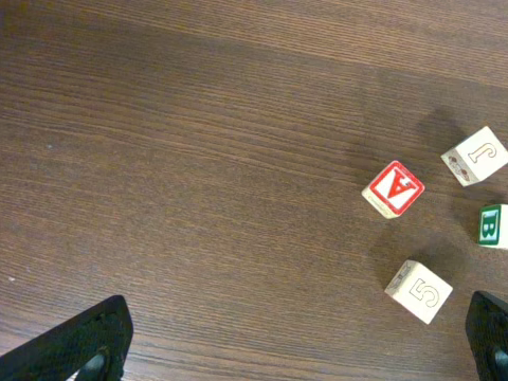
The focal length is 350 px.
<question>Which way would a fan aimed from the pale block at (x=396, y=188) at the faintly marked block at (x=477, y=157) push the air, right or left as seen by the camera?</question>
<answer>Right</answer>
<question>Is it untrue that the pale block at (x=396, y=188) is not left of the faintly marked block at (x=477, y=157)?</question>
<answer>Yes</answer>
